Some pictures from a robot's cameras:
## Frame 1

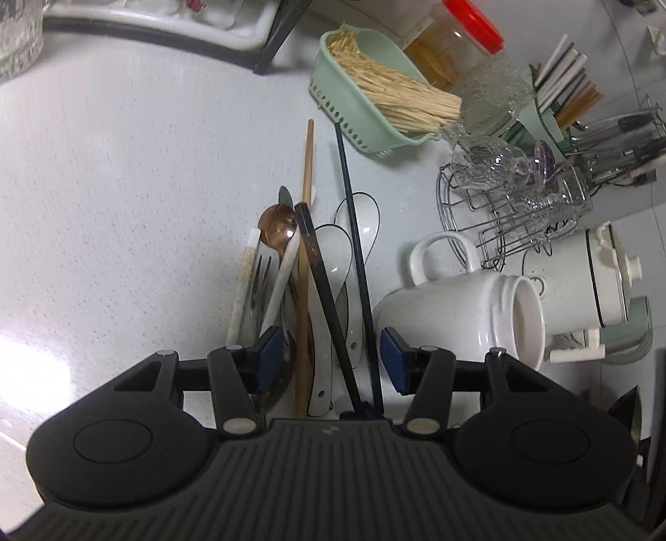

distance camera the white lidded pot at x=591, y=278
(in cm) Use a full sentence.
From where the picture was taken, the white lidded pot at x=591, y=278 is about 34.8 centimetres away.

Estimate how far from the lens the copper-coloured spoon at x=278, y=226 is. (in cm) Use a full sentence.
From the viewpoint of this photo, the copper-coloured spoon at x=278, y=226 is 21.8 centimetres away.

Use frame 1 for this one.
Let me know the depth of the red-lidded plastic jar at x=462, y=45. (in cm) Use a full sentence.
The distance between the lens and the red-lidded plastic jar at x=462, y=45 is 27.1 centimetres.

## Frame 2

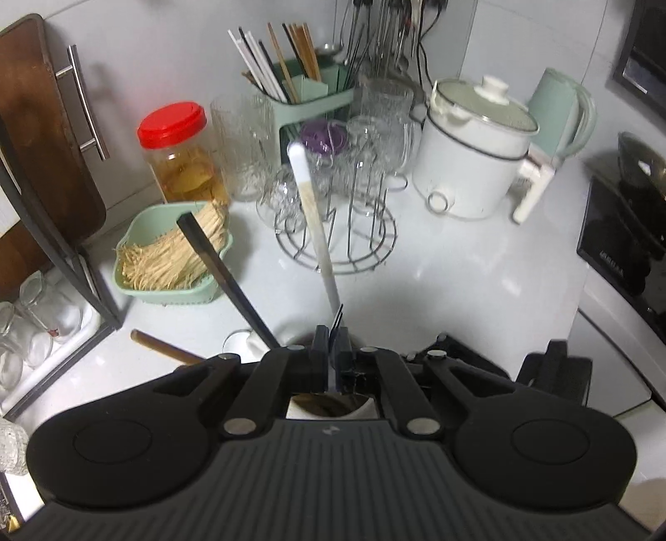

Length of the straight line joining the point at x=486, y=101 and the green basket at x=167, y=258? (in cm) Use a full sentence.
A straight line from the point at x=486, y=101 to the green basket at x=167, y=258 would be 46.0 centimetres long.

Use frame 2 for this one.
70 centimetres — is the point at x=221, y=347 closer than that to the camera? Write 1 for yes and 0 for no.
1

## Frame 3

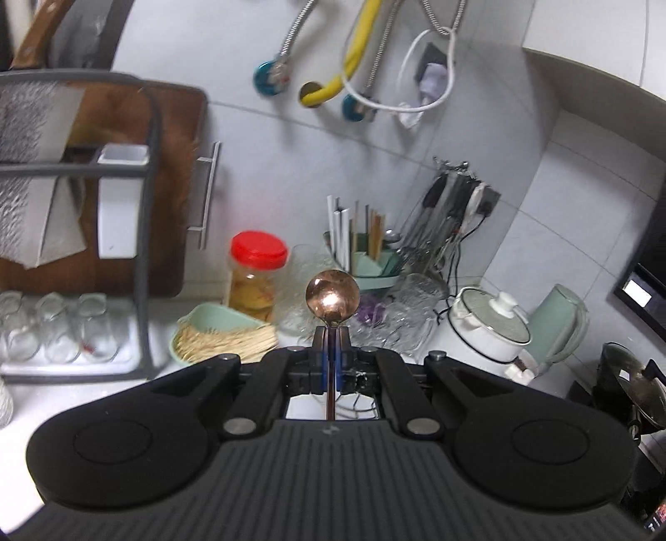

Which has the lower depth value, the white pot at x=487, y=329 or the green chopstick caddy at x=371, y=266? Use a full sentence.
The white pot at x=487, y=329 and the green chopstick caddy at x=371, y=266 differ in depth, and the closer of them is the white pot.

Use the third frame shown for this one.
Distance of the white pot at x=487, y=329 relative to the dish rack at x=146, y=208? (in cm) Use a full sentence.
The actual distance between the dish rack at x=146, y=208 and the white pot at x=487, y=329 is close to 50.9 centimetres.

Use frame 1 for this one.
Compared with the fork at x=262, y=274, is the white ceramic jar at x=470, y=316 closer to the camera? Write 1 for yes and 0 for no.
1

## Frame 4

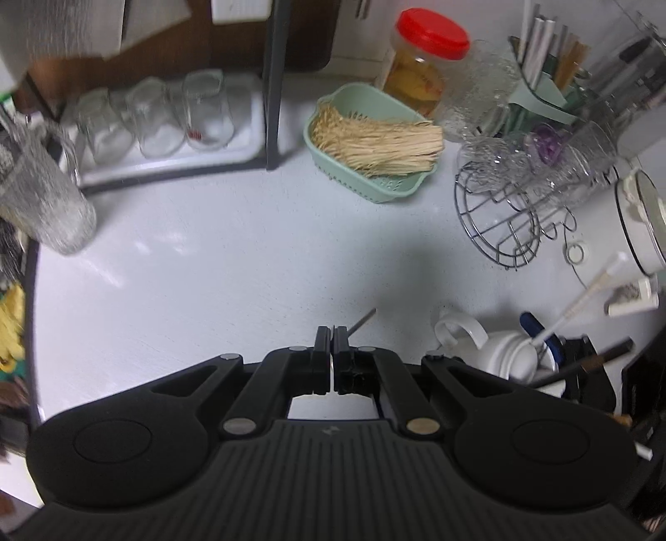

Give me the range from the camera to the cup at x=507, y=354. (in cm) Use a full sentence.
The cup at x=507, y=354 sits 22.2 centimetres from the camera.

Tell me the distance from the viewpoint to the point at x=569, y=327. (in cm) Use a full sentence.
The point at x=569, y=327 appears at a camera distance of 39.4 centimetres.

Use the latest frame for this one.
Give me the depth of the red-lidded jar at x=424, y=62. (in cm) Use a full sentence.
Looking through the camera, the red-lidded jar at x=424, y=62 is about 29.8 centimetres away.

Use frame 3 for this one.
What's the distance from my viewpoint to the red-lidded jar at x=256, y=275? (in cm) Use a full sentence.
The distance between the camera and the red-lidded jar at x=256, y=275 comes out to 46.6 centimetres.

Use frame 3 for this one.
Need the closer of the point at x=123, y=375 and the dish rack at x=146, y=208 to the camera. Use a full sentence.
Between the point at x=123, y=375 and the dish rack at x=146, y=208, the one more in the foreground is the dish rack at x=146, y=208.

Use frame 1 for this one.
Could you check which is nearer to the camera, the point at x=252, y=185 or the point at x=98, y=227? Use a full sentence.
When the point at x=252, y=185 and the point at x=98, y=227 are compared by distance to the camera, the closer is the point at x=98, y=227.

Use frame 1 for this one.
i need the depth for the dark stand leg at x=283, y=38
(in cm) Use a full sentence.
Measured from the camera, the dark stand leg at x=283, y=38 is 21.8 centimetres away.

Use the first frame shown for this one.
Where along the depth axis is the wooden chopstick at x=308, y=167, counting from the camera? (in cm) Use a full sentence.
The distance from the camera to the wooden chopstick at x=308, y=167 is 25.1 centimetres.

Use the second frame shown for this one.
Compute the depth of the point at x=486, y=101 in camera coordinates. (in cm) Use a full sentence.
The camera is separated from the point at x=486, y=101 by 35.6 centimetres.

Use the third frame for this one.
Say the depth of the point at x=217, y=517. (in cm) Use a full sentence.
The camera sees the point at x=217, y=517 at a depth of 3.5 centimetres.

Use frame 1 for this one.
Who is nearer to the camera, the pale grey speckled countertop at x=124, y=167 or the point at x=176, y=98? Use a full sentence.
Of the pale grey speckled countertop at x=124, y=167 and the point at x=176, y=98, the camera is closer to the pale grey speckled countertop at x=124, y=167.

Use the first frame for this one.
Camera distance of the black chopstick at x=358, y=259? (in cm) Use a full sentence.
The distance from the camera to the black chopstick at x=358, y=259 is 24.2 centimetres.

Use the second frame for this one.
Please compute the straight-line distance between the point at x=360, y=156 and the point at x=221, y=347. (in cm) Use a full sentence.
The estimated distance from the point at x=221, y=347 to the point at x=360, y=156 is 29.5 centimetres.

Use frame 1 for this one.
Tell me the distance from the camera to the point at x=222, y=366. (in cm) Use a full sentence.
The distance between the camera and the point at x=222, y=366 comes out to 8.6 centimetres.

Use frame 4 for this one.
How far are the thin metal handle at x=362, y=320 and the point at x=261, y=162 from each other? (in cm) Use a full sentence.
The 3D distance between the thin metal handle at x=362, y=320 and the point at x=261, y=162 comes to 21.0 centimetres.

